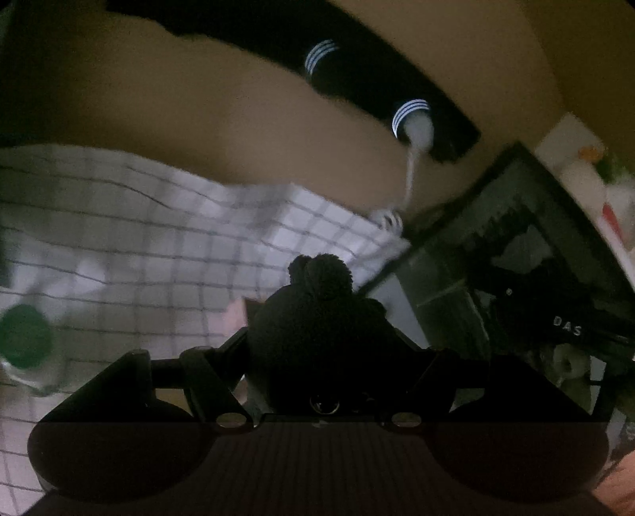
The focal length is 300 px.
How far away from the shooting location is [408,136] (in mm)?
312

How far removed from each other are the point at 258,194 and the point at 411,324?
0.311m

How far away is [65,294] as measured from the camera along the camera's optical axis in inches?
10.03

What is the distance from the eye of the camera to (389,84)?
0.931ft

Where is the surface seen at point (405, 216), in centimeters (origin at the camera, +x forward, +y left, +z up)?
(52.4, -15.5, 8.6)

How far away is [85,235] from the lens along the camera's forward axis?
10.27 inches

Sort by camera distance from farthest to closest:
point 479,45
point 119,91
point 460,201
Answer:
point 460,201 > point 479,45 > point 119,91

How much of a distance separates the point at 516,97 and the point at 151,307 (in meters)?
0.621

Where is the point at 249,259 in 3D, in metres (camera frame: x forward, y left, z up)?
(0.452, 0.109, 0.008)

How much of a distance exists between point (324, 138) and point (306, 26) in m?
0.154

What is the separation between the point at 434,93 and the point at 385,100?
7.5 centimetres

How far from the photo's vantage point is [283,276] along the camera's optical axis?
19.73 inches

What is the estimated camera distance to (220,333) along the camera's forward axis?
38.1 centimetres

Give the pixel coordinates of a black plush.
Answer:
[318, 318]

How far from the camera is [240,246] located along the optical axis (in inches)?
16.96

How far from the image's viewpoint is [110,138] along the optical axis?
0.237m

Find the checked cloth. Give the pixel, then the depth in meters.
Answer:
(159,246), 0.342 meters

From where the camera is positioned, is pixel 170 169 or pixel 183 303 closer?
pixel 170 169

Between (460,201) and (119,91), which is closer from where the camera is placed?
(119,91)
